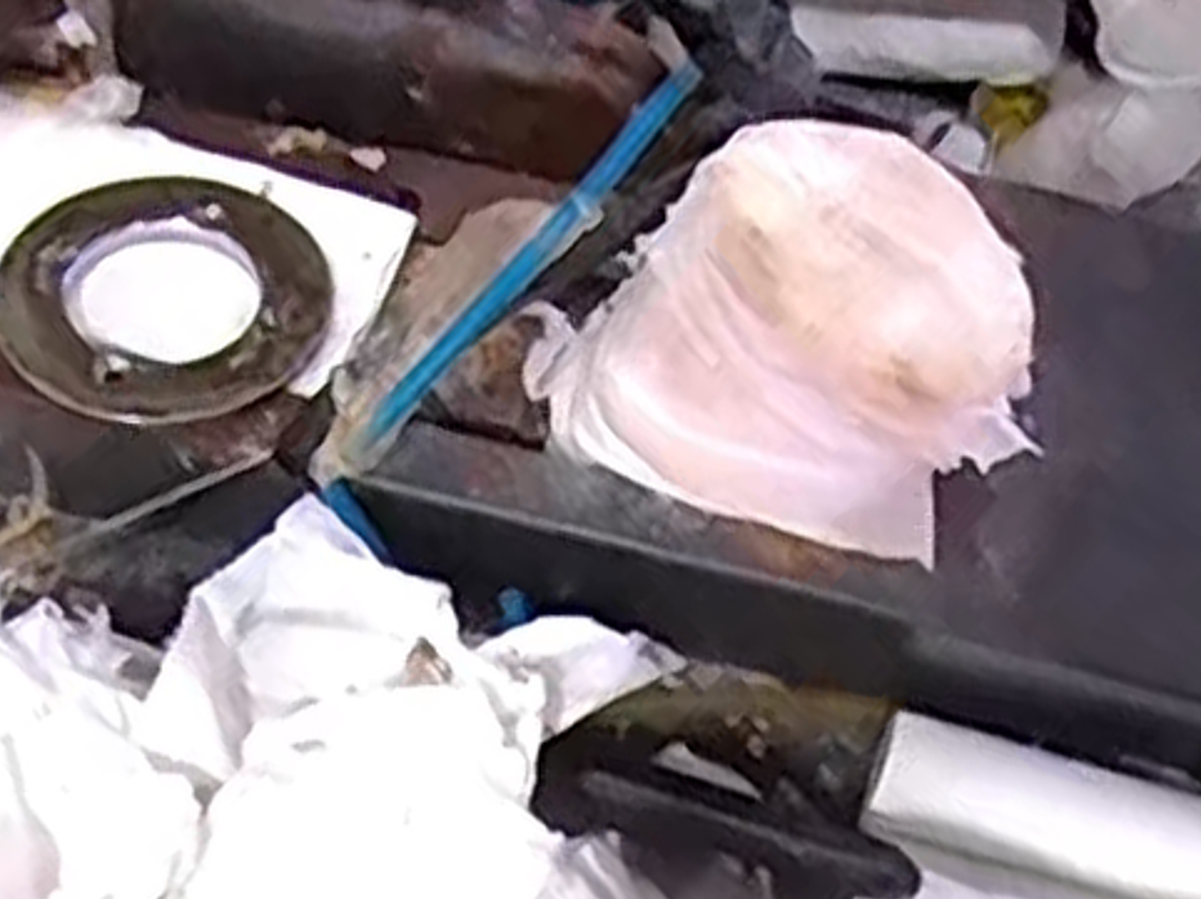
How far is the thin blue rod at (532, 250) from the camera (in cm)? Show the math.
Endpoints: (696, 67), (365, 446)
Actual size ~ 11.7 cm
Apparent size = sqrt((696 - 365)**2 + (446 - 67)**2) = 503 px
Focal length ~ 1710 px
Depth = focal length * actual size / apparent size = 1710 * 11.7 / 503 = 39.8 cm
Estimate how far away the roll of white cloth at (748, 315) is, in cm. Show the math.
Endpoints: (522, 363), (1032, 360)
Actual size ~ 12.4 cm
Apparent size = sqrt((1032 - 522)**2 + (363 - 360)**2) = 510 px
Depth = focal length * actual size / apparent size = 1710 * 12.4 / 510 = 41.6 cm
